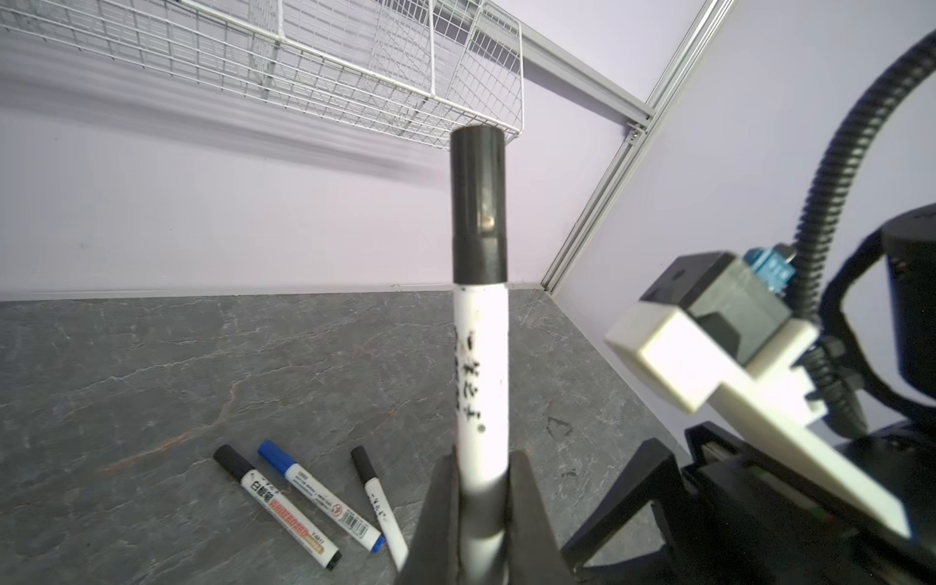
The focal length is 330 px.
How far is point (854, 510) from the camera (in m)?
0.101
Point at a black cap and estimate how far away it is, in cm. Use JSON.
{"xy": [229, 458], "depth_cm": 28.5}
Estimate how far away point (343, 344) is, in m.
0.437
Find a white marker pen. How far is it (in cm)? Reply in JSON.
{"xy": [294, 472], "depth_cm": 29.5}
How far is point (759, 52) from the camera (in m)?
0.543
